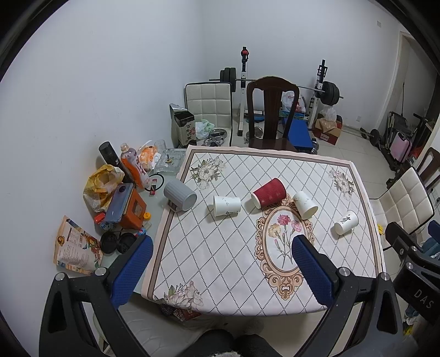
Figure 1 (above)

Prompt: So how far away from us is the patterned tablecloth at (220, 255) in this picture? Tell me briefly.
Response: Roughly 50.1 centimetres.

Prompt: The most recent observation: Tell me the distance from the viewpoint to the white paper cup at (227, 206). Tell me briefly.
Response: It's 55.1 centimetres away.

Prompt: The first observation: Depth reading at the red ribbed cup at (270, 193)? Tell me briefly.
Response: 56.0 centimetres, roughly.

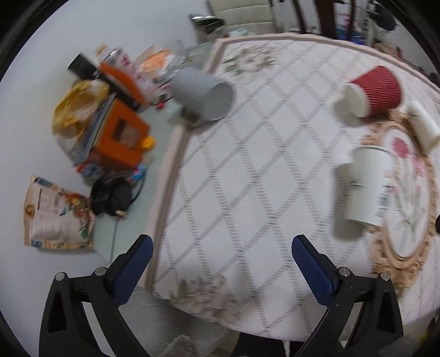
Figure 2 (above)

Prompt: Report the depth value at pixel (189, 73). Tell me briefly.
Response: Looks like 24.7 centimetres.

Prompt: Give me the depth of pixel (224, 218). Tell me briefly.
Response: Roughly 23.9 centimetres from the viewpoint.

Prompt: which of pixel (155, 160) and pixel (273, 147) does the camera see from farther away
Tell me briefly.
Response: It's pixel (155, 160).

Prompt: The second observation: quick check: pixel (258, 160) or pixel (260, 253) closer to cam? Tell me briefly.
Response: Going with pixel (260, 253).

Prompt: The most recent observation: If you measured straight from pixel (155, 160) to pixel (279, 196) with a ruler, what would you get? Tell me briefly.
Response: My estimate is 24.7 centimetres.

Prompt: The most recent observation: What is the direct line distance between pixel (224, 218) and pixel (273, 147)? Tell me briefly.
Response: It comes to 12.9 centimetres.

